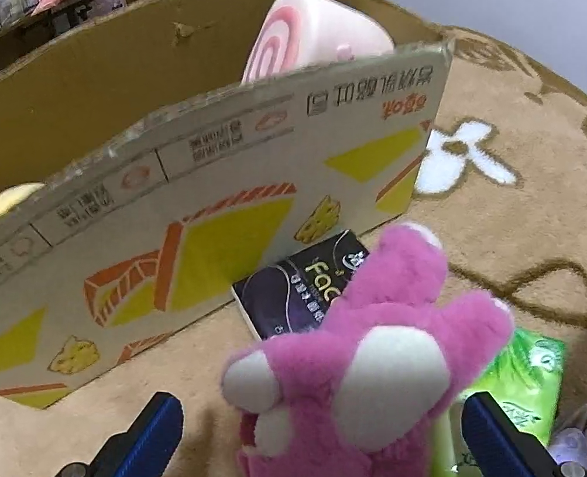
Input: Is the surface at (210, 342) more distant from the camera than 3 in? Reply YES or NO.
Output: YES
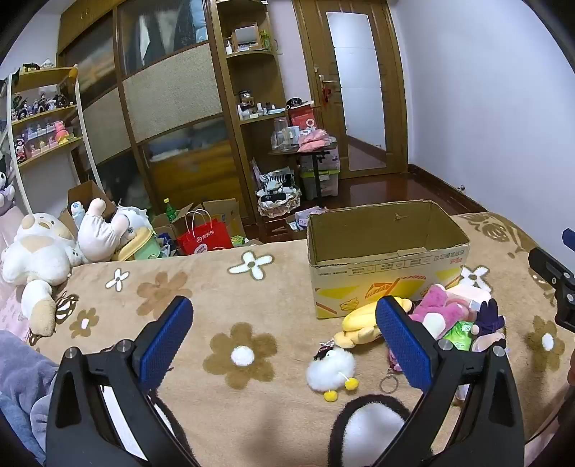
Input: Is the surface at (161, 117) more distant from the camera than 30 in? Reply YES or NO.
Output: YES
